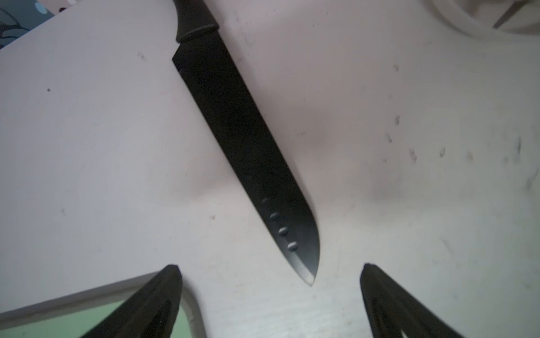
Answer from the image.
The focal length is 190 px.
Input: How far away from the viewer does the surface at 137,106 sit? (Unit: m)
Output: 0.170 meters
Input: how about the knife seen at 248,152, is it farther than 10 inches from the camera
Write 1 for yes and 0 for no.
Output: 0
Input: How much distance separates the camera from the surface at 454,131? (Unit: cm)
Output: 12.8 centimeters
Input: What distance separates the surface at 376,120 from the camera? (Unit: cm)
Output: 13.7 centimeters
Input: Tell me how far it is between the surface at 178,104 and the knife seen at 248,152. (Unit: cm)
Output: 7.6 centimeters
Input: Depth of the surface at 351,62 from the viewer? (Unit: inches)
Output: 5.5 inches
